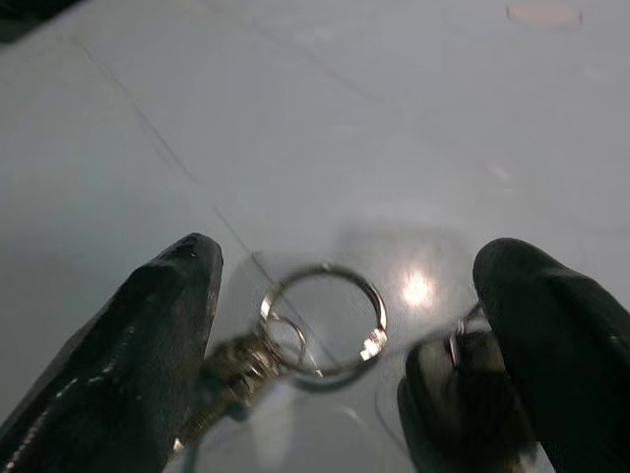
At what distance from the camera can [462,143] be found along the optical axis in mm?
176

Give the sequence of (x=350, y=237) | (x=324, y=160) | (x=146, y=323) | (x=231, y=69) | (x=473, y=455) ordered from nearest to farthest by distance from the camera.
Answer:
(x=146, y=323) → (x=473, y=455) → (x=350, y=237) → (x=324, y=160) → (x=231, y=69)

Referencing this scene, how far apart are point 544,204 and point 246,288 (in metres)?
0.114

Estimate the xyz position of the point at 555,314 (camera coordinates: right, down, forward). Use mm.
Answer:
(42, 14, 70)

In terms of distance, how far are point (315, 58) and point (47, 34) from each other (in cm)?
18.6

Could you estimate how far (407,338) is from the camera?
0.378 feet

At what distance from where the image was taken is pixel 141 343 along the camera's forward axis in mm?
61

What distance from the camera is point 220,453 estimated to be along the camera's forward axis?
0.098 m

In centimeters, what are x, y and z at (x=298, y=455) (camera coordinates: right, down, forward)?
(-0.4, 5.4, 9.7)

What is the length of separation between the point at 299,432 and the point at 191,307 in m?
0.046

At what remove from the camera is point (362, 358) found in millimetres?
112

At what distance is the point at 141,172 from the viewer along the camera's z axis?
170 mm

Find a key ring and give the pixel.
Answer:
(325, 317)

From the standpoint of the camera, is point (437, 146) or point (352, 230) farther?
point (437, 146)

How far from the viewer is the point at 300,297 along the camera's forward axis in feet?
0.413

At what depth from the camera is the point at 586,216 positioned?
145 millimetres

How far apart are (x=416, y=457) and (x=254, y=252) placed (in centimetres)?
7.8
